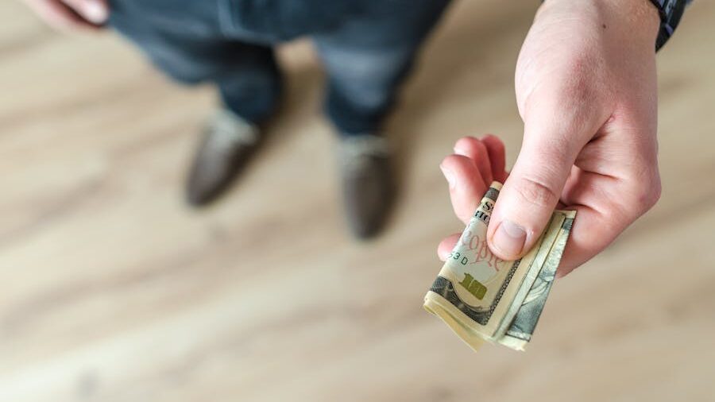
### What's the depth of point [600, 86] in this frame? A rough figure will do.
Around 39 centimeters.

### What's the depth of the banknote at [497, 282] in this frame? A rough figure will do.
Around 41 centimeters.

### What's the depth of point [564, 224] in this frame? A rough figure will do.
Around 40 centimeters.

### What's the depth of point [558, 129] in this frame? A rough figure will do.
Around 38 centimeters.

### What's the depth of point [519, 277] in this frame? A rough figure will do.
Around 41 centimeters.

